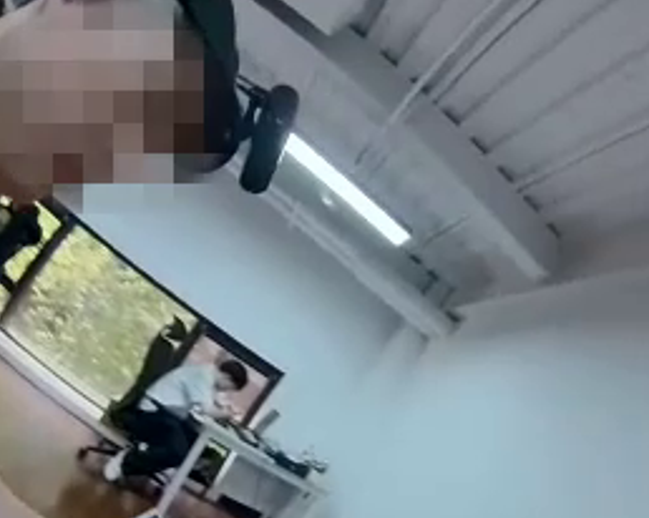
(1) Is the spot at x=383, y=443 or is the spot at x=345, y=416 the farther one from the camera?
Solution: spot at x=345, y=416
(2) 5 feet: is the spot at x=277, y=222 farther than that from the camera?
Solution: yes
(3) How far from the camera would you say the spot at x=489, y=433 is, in feet?
Solution: 5.8
(4) Give me the depth of the spot at x=383, y=74. I need it in feet.
Solution: 7.2
(5) Is the spot at x=597, y=305 at a shallower depth than the spot at x=328, y=209?
Solution: yes
(6) How far from the spot at x=383, y=443 is the spot at x=597, y=305, in feet?
Solution: 6.3
